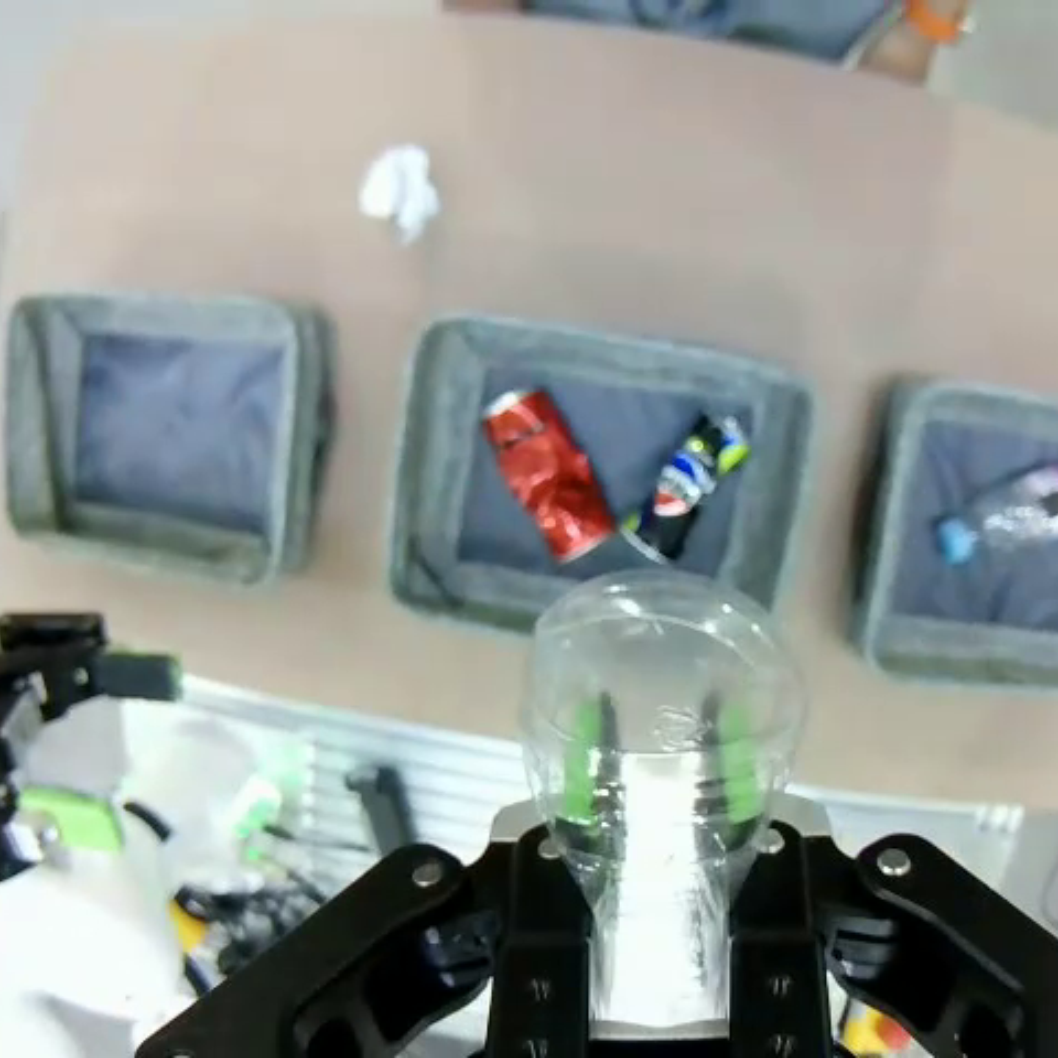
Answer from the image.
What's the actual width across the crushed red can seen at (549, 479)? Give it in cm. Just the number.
5.9

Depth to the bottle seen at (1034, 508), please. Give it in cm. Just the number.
55.8

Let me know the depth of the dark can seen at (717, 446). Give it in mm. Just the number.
563

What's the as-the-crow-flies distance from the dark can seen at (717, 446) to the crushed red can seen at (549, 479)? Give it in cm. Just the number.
12.2

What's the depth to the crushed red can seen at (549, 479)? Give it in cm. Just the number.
58.0

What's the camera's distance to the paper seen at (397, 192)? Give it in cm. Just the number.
55.3

